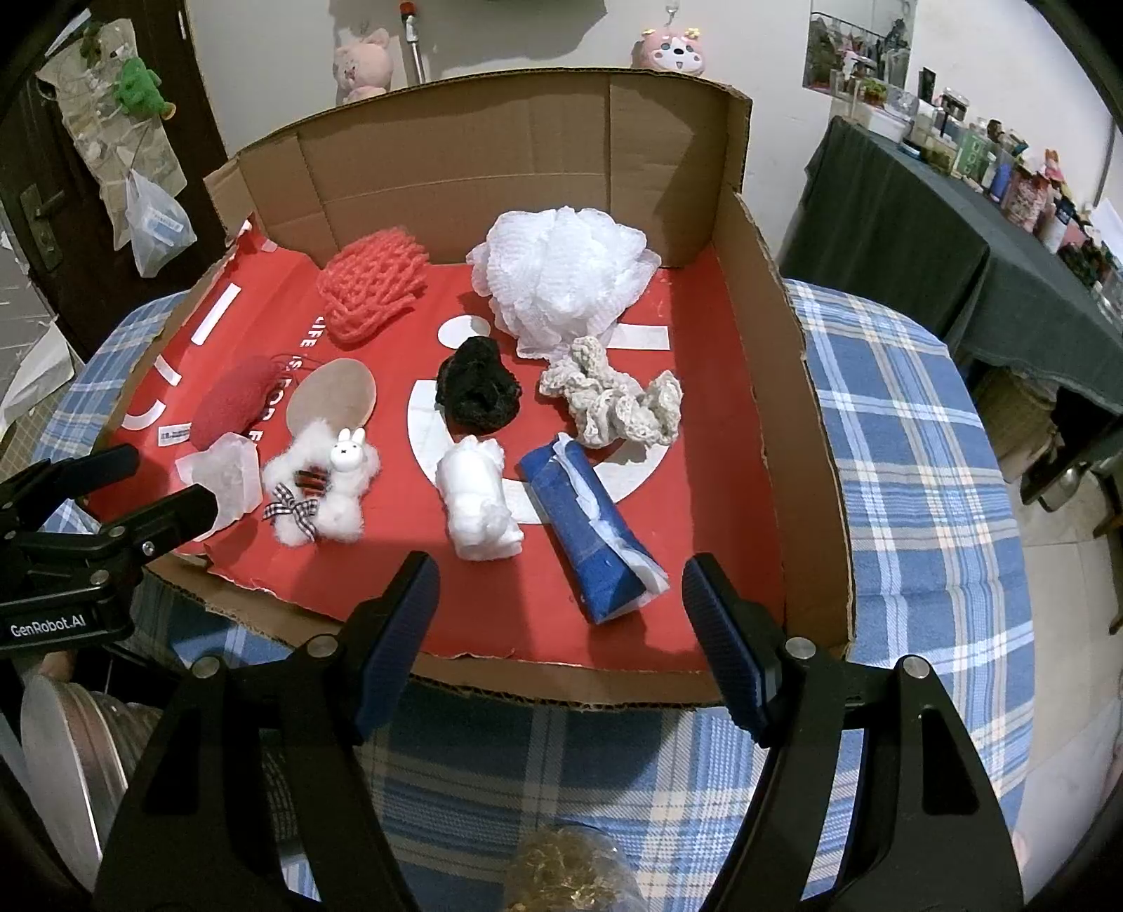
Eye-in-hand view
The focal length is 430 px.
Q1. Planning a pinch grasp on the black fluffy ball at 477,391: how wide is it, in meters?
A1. Around 0.034 meters, I'd say.

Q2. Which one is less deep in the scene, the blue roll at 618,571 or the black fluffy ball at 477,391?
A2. The blue roll is the nearer one.

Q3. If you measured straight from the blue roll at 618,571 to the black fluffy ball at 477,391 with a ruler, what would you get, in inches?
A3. The distance is about 3.9 inches.

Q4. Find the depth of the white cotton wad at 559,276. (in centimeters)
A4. Around 19.3 centimeters.

